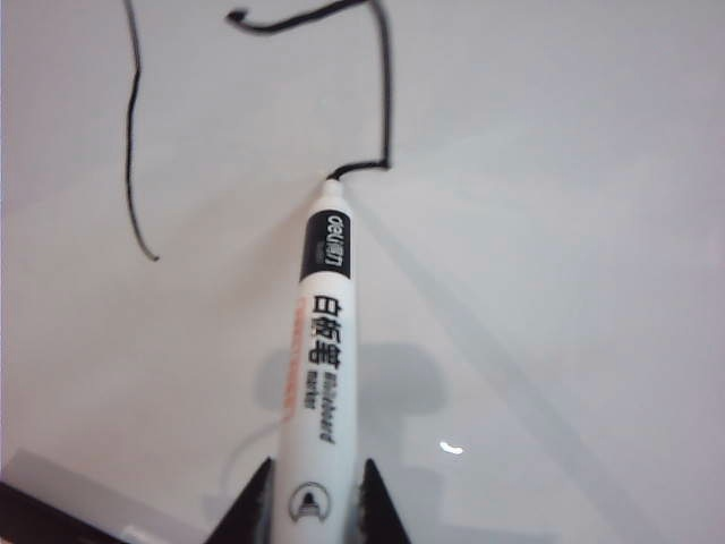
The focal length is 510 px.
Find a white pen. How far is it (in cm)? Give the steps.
Location: (322, 340)
Opposite edges: (290, 362), (357, 365)
Span in pixels = √((357 - 290)² + (365 - 362)²) = 67 px
True span ≈ 1.5 cm
Distance from the camera = focal length · true span / span in pixels = 510 · 1.5 / 67 = 11.4 cm
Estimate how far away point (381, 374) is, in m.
0.217
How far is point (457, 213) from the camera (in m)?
0.165
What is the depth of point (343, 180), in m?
0.174
